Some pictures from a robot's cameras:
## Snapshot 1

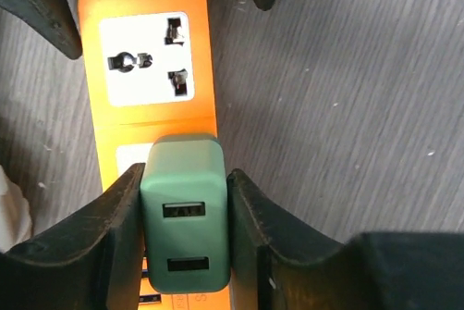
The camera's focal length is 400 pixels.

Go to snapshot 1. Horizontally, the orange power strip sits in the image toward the left.
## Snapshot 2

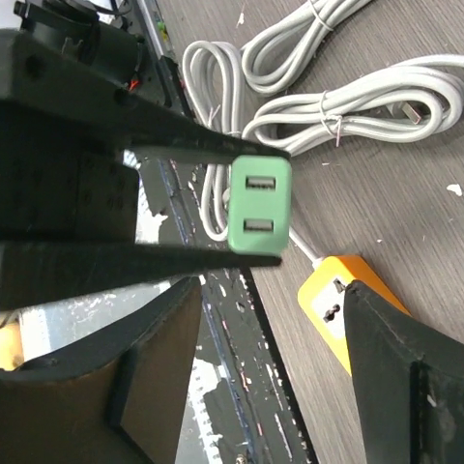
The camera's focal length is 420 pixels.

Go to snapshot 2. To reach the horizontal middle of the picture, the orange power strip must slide left.
